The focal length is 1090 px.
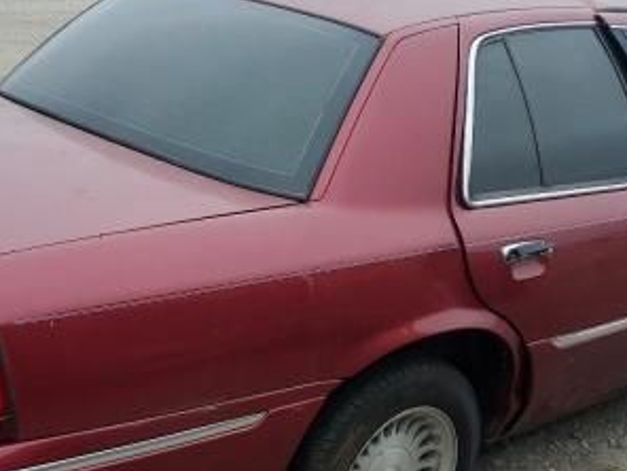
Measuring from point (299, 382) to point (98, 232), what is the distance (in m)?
0.61

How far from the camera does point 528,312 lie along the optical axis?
314 cm

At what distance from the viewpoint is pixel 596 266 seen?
331cm

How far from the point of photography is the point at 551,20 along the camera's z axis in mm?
3441

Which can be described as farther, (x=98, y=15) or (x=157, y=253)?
(x=98, y=15)

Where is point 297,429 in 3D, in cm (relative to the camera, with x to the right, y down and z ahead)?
(-4, 47, 267)

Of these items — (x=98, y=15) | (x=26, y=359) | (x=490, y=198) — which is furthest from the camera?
(x=98, y=15)

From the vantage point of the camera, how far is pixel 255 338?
2.49m

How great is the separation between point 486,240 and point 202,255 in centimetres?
90

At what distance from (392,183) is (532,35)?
86 cm

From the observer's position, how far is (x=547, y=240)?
314 centimetres

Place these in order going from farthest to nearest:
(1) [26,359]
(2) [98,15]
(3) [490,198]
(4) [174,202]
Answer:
(2) [98,15] > (3) [490,198] > (4) [174,202] > (1) [26,359]

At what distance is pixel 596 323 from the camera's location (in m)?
3.39

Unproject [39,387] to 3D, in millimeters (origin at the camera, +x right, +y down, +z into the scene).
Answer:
(-556, 307, 2213)

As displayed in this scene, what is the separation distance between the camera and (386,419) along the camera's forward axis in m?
2.88

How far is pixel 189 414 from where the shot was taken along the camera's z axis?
2436 mm

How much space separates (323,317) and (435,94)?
769 mm

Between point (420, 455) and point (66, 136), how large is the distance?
135cm

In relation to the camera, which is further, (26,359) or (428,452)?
(428,452)

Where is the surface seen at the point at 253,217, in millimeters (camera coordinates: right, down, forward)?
(-143, -43, 2586)

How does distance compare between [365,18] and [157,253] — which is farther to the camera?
[365,18]

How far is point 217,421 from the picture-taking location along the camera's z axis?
8.17 feet

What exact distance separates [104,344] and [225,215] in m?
0.46
